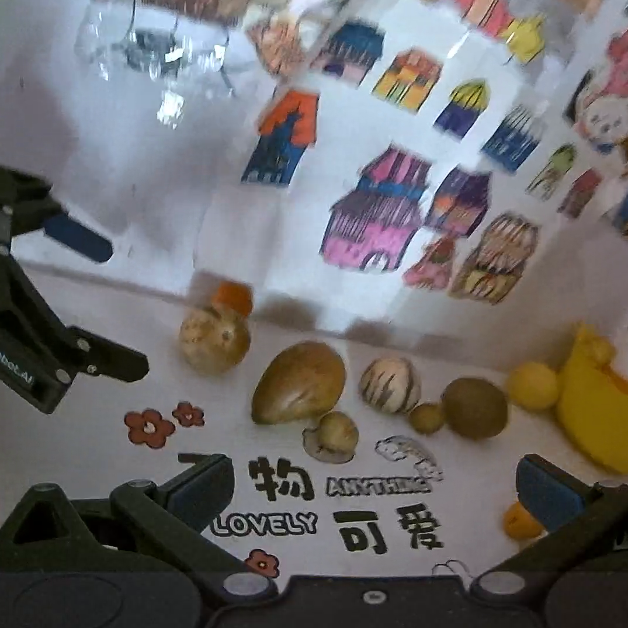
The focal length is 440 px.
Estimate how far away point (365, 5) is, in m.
0.236
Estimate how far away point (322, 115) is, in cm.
28.8
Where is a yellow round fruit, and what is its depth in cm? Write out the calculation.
Position in the image: (530, 384)
Edge pixels: (532, 362), (532, 411)
Span in pixels = 411 − 362 = 49 px
Physical span ≈ 5.8 cm
Distance from the camera = focal length × physical span / span in pixels = 440 × 5.8 / 49 = 52.1 cm
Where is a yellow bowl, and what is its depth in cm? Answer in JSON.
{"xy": [604, 420], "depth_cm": 43.7}
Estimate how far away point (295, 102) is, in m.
0.276
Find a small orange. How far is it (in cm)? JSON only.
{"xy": [517, 528], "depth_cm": 30.5}
